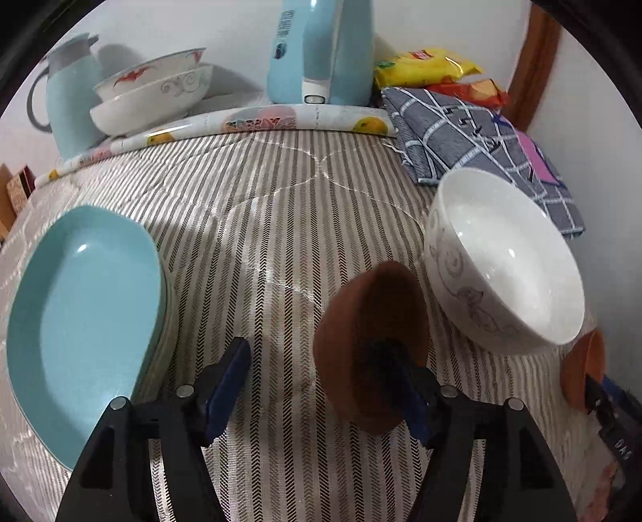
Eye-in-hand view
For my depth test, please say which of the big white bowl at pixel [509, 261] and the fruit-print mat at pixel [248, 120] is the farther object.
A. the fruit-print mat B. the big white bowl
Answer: A
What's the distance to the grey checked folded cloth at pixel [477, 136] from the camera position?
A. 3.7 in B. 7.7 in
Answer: B
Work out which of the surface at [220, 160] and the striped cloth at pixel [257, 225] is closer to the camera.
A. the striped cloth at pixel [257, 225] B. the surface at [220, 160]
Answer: A
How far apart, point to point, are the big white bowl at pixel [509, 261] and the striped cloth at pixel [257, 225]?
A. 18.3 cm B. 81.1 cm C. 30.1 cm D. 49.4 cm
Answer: A
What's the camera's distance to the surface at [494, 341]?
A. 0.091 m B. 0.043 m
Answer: A
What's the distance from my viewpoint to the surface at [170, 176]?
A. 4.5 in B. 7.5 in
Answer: B
